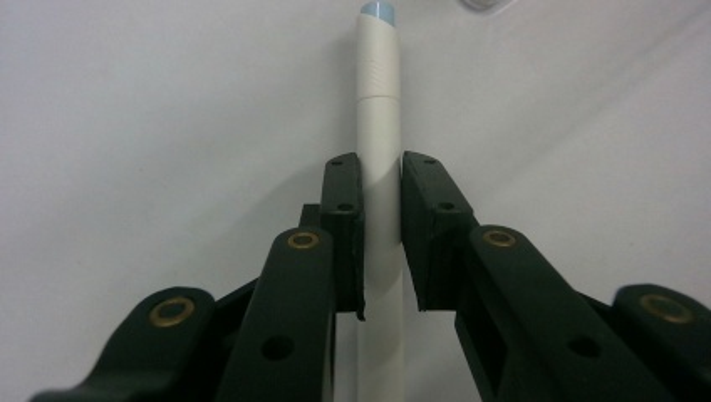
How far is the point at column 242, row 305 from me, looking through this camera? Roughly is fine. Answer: 7 cm or so.
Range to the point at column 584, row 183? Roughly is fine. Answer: I'd estimate 12 cm.
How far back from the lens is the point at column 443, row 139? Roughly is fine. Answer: Depth: 12 cm.
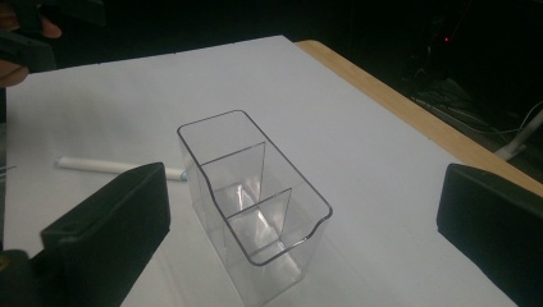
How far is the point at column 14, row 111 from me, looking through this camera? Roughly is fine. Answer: 36 cm or so.
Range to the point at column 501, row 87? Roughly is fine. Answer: I'd estimate 165 cm.
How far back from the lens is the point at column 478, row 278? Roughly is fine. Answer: Depth: 27 cm.
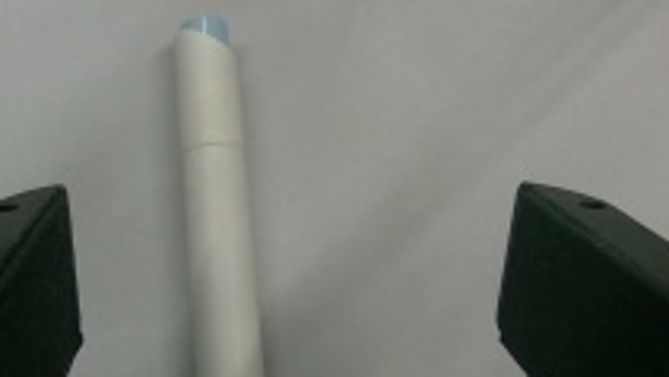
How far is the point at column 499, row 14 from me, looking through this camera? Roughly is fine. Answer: 17 cm or so.
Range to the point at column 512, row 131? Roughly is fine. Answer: I'd estimate 16 cm.
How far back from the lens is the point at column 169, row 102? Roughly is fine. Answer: Depth: 15 cm.
